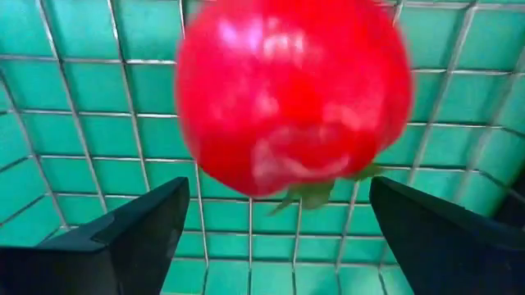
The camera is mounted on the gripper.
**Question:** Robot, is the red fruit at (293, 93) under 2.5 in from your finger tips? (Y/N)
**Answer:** Y

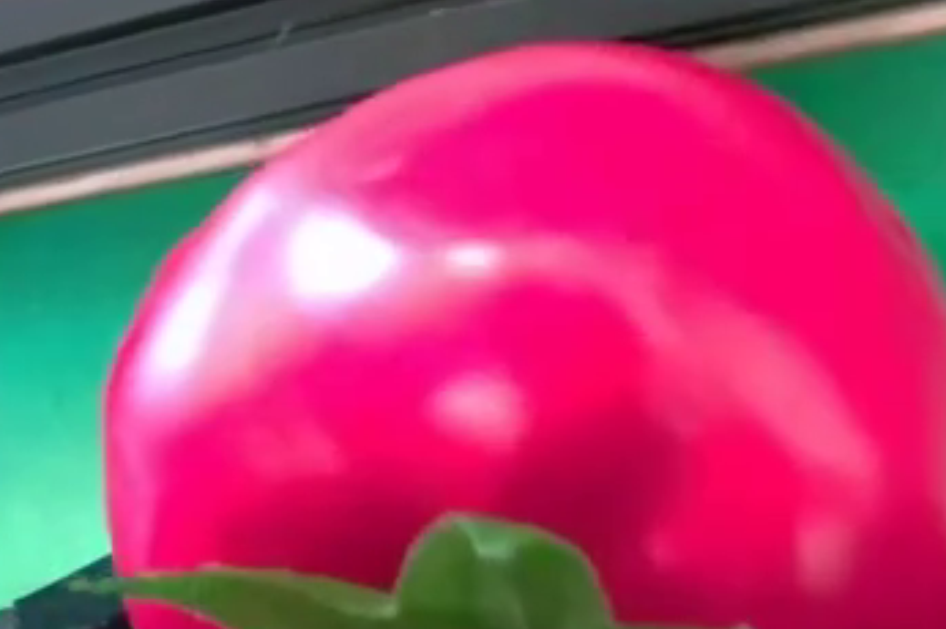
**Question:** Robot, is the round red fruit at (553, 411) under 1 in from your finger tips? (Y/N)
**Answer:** N

